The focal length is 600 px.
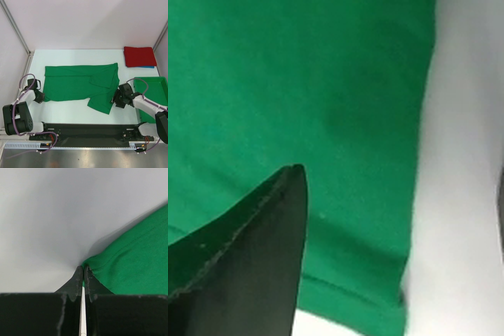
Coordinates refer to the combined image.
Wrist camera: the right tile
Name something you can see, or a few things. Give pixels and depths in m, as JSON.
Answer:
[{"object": "green fabric", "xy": [211, 18], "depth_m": 0.168}]

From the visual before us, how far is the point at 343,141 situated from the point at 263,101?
26mm

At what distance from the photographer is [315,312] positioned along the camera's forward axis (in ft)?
0.74

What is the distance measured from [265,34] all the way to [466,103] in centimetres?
5.7

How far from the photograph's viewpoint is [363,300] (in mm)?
207

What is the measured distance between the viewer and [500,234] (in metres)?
0.17

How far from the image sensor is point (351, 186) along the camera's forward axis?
0.589ft

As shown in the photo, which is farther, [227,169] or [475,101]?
[227,169]

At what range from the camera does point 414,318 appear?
201mm

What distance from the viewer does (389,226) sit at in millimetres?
182

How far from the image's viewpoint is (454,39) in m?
0.14

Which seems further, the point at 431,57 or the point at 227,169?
the point at 227,169

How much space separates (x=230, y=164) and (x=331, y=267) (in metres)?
0.05

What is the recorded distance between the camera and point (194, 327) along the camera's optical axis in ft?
0.27

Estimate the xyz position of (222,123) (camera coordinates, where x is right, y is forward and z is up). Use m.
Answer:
(-0.035, 0.189, 0.015)

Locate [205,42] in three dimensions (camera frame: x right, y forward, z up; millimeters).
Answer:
(-37, 174, 36)

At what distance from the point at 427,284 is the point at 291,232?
0.219 ft
